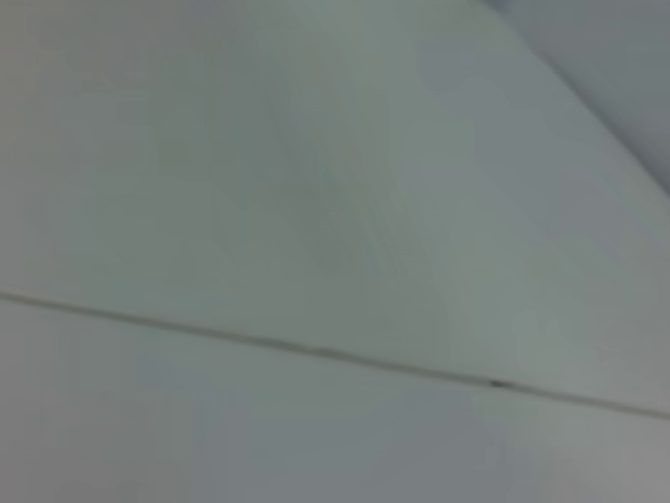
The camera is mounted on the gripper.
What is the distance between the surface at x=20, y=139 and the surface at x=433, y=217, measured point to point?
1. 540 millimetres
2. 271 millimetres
2
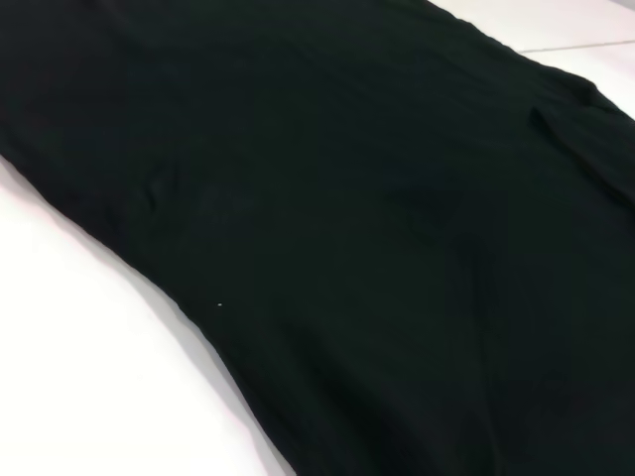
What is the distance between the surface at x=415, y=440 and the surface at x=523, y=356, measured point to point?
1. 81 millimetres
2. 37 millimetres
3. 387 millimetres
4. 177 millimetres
1
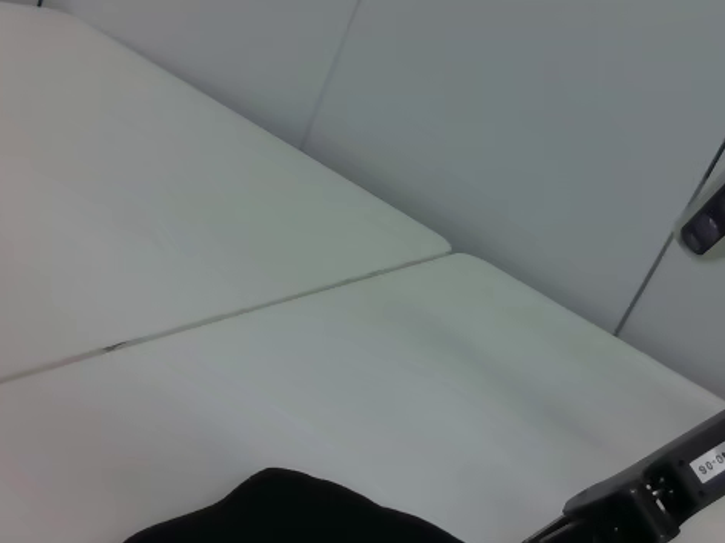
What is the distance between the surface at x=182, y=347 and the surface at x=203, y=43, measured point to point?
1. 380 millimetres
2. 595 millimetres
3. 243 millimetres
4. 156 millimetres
2
